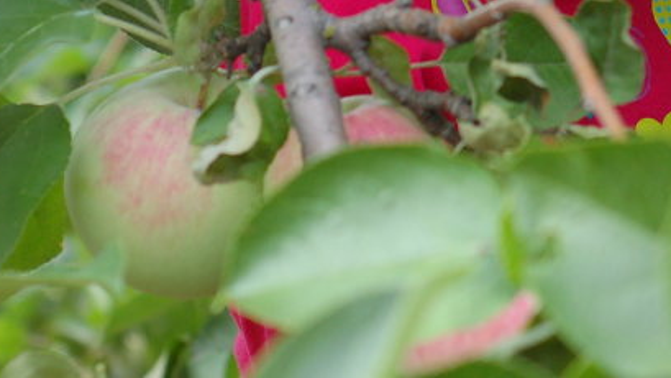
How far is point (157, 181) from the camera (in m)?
1.15
